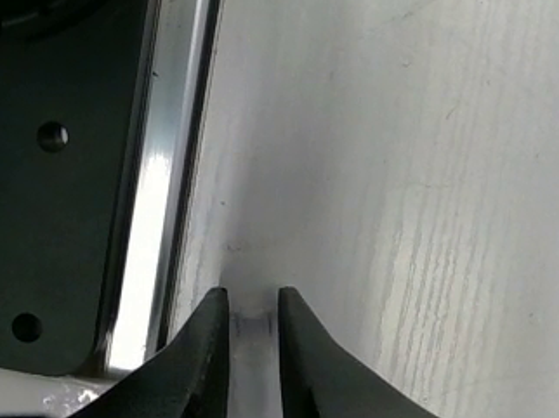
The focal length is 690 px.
**Question:** Range to the surface at (367,103)? A rough figure will do.
**Answer:** 6 in

**Question:** What's the z-distance of the surface at (243,80) from the camera? A rough figure will do.
**Answer:** 6 in

**Question:** What is the distance between the camera and the metal rail seen at (186,91)? A rough figure will do.
**Answer:** 6 in

**Question:** What's the distance to the surface at (471,280) from the camera position? A rough figure will do.
**Answer:** 6 in

**Question:** Along the viewing direction, how far away is the surface at (311,262)? A rough figure will do.
**Answer:** 6 in

**Question:** Tell me how far into the scene the surface at (493,32) sits, measured from the camera. A rough figure will do.
**Answer:** 6 in

